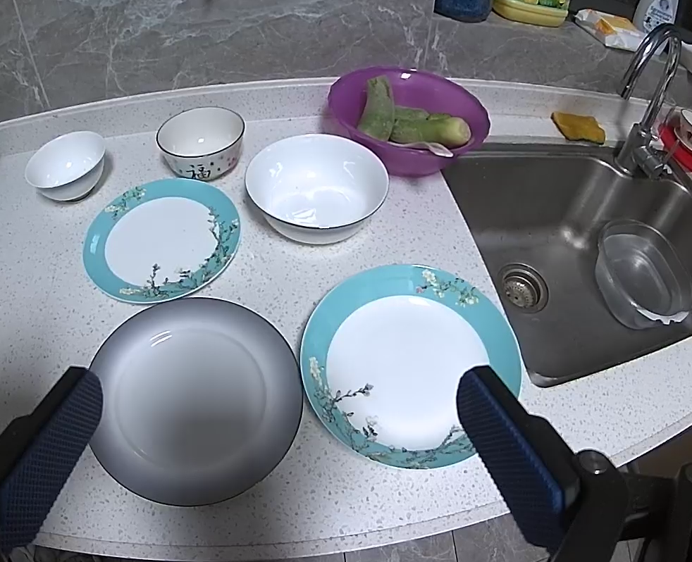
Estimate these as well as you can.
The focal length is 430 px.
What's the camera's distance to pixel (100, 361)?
~36.8 centimetres
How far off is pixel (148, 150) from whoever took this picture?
~59.1 centimetres
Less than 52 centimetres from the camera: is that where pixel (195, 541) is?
yes
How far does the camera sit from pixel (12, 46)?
~41.7 centimetres
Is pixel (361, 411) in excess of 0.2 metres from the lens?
yes
